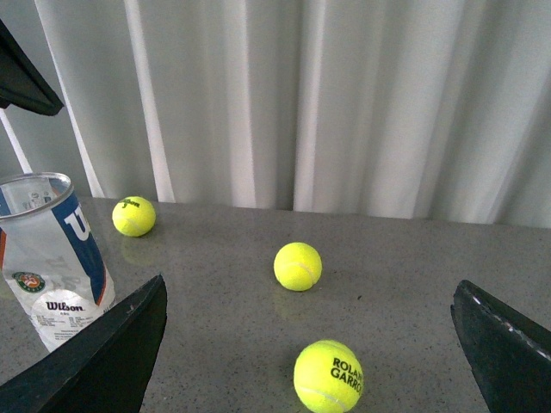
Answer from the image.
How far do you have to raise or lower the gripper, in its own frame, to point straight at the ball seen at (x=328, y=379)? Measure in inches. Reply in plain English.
The up/down move of the end effector in its own frame that lines it up with the ball seen at (x=328, y=379) is 8.7 inches down.

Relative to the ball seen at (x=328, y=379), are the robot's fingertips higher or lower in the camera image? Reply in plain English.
The robot's fingertips are higher in the camera image.

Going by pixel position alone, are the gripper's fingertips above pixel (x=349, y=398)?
Yep.

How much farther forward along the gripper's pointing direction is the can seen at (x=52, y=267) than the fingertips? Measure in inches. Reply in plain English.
The approach depth from the fingertips to the can seen at (x=52, y=267) is about 5.9 inches.

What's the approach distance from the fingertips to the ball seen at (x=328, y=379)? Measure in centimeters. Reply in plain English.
In the gripper's forward direction, the gap from the tips to the ball seen at (x=328, y=379) measures 11.8 centimeters.

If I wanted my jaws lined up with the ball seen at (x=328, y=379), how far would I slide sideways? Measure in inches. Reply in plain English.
The side-to-side move that centers the gripper on the ball seen at (x=328, y=379) is 1.6 inches right.

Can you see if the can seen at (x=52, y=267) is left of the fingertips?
yep

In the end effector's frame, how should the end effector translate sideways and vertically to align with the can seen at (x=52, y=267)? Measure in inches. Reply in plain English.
The sideways and vertical offset from the gripper's axis to the can seen at (x=52, y=267) is 7.8 inches left and 4.6 inches down.

